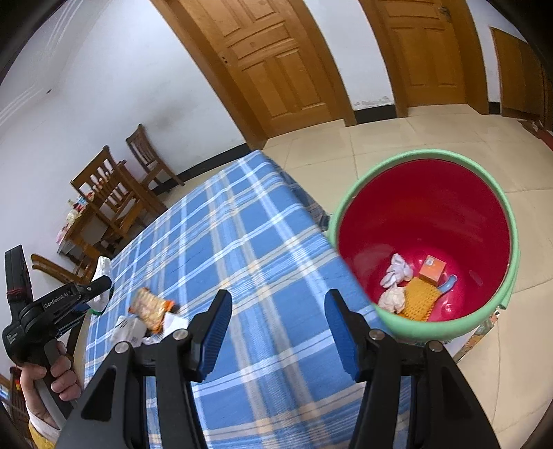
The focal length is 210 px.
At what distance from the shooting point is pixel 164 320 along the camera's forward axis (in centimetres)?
22.3

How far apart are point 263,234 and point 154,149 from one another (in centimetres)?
243.3

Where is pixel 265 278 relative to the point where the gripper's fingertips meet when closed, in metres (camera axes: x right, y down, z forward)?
(-0.012, 0.002, 0.076)

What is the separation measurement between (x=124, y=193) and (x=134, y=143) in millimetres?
977

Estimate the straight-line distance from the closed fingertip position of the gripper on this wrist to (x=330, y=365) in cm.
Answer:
6.5

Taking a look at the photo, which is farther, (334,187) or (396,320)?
(334,187)

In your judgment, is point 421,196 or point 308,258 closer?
point 308,258

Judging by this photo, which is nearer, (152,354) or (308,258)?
(152,354)

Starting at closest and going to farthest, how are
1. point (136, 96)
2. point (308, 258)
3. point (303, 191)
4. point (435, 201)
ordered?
point (308, 258)
point (435, 201)
point (303, 191)
point (136, 96)

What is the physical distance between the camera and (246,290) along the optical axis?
0.21 metres

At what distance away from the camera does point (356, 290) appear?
15.7 centimetres

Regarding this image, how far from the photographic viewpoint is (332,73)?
3.791 feet

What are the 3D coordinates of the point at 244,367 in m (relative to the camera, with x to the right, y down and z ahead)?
(-0.027, 0.109, 0.156)

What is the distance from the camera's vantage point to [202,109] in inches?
61.87

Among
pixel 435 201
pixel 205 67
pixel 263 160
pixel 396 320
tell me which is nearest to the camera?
pixel 396 320

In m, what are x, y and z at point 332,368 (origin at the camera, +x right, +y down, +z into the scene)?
(0.039, 0.092, 0.127)

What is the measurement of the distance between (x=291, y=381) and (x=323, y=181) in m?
1.17

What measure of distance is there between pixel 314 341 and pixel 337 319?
0.06 metres

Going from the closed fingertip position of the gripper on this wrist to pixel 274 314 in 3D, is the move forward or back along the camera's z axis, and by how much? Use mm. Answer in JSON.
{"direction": "forward", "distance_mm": 48}

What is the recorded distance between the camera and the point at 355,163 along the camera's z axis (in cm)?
115.8

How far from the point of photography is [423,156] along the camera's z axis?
9.02 inches

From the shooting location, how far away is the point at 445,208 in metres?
0.26

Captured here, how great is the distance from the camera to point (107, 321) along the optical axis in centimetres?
30.8

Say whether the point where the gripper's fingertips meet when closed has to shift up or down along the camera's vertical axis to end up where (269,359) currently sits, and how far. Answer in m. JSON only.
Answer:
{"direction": "down", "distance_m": 0.060}

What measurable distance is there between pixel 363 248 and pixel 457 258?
0.681 ft

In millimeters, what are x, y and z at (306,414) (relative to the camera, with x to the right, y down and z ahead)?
(21, 124, 111)

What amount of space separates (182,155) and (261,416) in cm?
239.8
